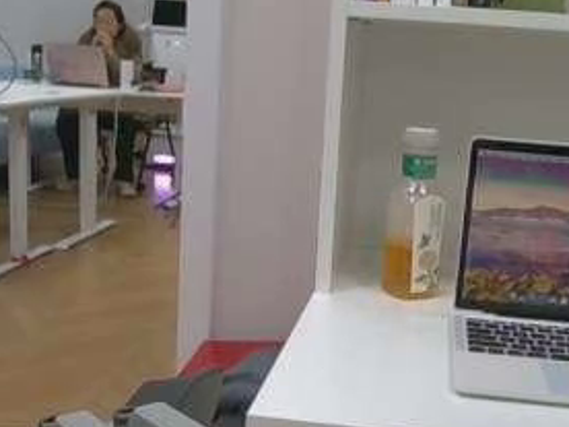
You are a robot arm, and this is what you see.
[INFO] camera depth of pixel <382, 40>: 1.139 meters
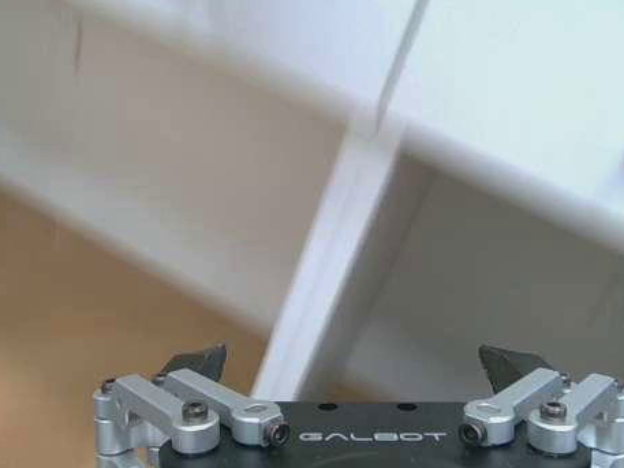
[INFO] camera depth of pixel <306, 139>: 0.834 meters
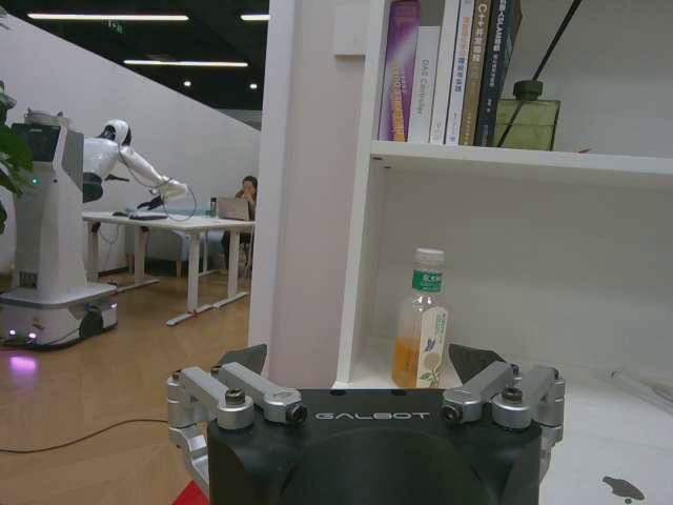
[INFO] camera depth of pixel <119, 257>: 4.400 meters
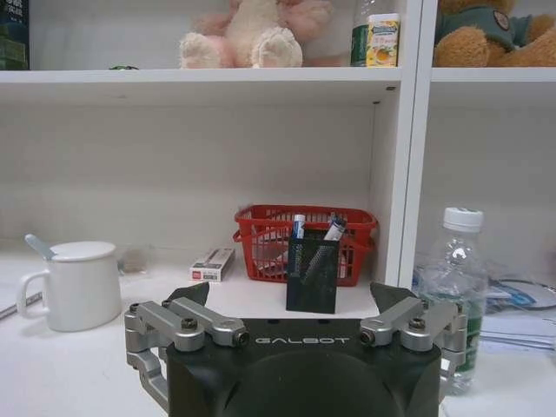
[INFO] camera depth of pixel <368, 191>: 0.720 meters
